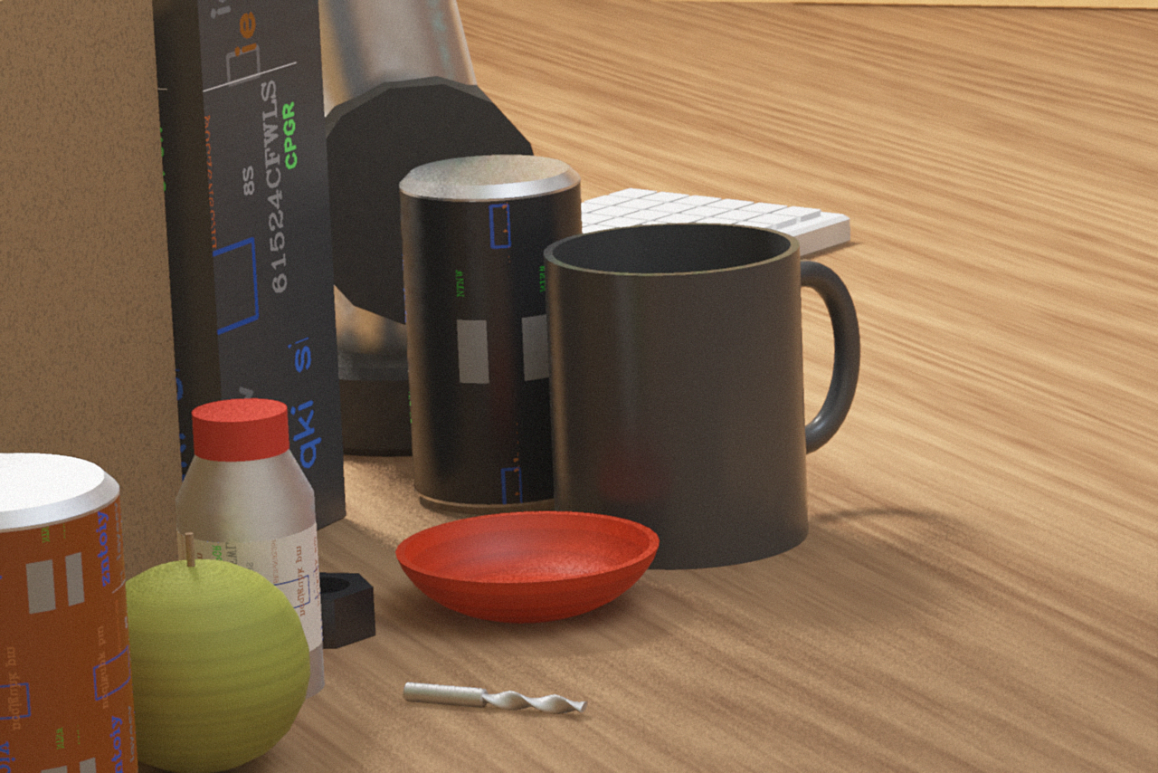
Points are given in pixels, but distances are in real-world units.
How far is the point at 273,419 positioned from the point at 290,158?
20.0cm

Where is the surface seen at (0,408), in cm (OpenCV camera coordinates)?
(-18.5, 0.7, 145.4)

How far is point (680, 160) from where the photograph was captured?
7.592 ft

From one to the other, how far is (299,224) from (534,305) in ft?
0.296

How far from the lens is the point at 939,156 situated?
229.7cm

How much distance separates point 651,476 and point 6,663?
0.359 meters

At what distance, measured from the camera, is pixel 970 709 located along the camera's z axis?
1408 mm

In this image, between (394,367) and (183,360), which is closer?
(183,360)

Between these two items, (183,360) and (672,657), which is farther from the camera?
(183,360)

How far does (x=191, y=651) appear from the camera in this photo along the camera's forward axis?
52.94 inches

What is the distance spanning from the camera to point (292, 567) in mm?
1434

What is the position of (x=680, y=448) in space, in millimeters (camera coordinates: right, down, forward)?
(35, 21, 1564)

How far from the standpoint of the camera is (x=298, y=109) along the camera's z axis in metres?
1.609

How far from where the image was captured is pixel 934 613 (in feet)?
4.957

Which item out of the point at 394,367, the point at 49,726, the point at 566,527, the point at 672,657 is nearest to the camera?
the point at 49,726

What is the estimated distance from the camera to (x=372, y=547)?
5.314 feet

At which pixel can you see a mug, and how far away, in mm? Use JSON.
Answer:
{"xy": [690, 384], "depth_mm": 1559}

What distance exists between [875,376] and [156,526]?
0.383 m
